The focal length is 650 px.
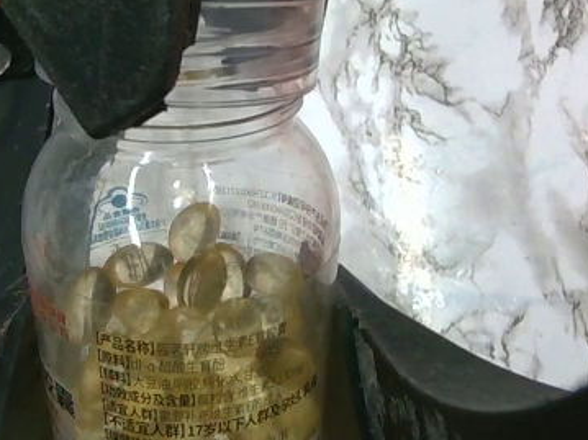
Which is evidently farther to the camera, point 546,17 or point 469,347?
point 546,17

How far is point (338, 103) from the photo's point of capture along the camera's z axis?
0.40m

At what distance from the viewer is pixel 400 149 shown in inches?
15.27

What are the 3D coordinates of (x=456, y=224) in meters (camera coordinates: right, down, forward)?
(0.089, 0.002, 0.369)

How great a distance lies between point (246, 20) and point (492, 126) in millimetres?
332

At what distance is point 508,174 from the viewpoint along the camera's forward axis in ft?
1.24

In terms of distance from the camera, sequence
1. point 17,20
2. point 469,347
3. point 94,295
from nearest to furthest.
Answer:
point 17,20 → point 94,295 → point 469,347

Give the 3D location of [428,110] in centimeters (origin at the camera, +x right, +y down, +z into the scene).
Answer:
(8.0, -6.6, 39.6)

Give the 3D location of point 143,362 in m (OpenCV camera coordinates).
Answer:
(-0.021, 0.019, 0.087)

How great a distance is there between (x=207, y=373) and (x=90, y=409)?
19 millimetres

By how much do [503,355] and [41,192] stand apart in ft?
0.98

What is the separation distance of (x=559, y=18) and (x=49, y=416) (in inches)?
15.68

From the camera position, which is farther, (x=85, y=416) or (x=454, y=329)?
(x=454, y=329)

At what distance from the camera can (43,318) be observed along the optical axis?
0.311 feet

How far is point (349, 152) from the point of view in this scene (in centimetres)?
39.0

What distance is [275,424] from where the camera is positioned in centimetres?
9.9

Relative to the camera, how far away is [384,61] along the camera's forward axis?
0.41 m

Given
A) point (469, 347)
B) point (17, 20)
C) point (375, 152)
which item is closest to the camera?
point (17, 20)

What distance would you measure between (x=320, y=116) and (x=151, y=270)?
1.068 feet

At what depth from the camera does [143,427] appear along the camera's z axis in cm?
9.1

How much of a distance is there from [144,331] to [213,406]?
0.051ft

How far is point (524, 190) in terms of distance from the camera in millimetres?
373
